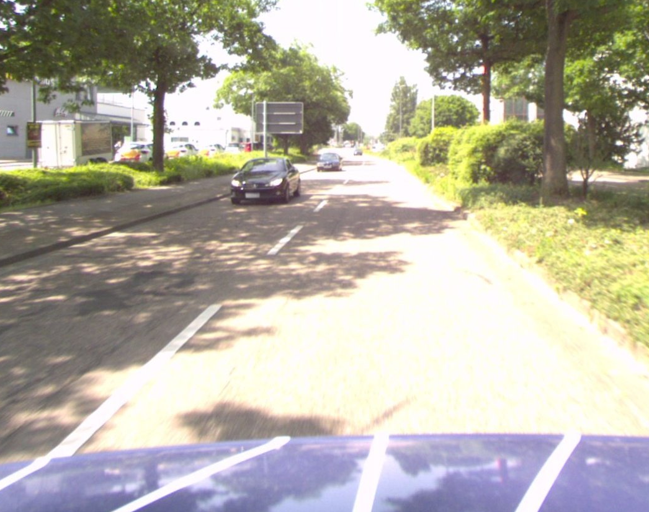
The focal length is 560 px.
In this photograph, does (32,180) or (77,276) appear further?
(32,180)

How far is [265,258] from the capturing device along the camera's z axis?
9073 mm

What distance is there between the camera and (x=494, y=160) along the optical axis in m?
14.8

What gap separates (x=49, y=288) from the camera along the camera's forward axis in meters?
7.80

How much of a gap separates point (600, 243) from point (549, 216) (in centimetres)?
223

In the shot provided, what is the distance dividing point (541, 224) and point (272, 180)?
30.8ft

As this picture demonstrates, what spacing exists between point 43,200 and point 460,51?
18.0m

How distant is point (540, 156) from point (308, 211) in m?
6.35

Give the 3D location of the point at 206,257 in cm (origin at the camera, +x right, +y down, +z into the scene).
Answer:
(-183, -2, 944)

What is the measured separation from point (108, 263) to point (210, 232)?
2.97m

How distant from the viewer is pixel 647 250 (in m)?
7.34

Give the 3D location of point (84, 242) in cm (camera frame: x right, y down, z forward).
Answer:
(-423, -33, 1078)

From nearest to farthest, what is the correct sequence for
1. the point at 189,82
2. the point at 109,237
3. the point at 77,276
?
the point at 77,276
the point at 109,237
the point at 189,82

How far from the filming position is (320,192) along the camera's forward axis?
2187cm

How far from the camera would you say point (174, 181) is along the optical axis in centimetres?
2353

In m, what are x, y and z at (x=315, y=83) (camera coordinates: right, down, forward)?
(-0.75, -17.15, 54.53)

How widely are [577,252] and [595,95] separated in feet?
109

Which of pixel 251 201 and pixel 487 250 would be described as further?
pixel 251 201

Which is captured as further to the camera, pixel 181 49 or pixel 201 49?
pixel 201 49

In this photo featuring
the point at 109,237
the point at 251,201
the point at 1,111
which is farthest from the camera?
the point at 1,111

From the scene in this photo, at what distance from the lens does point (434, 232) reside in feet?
35.5

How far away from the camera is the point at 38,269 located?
29.4 feet

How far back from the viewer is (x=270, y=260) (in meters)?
8.93
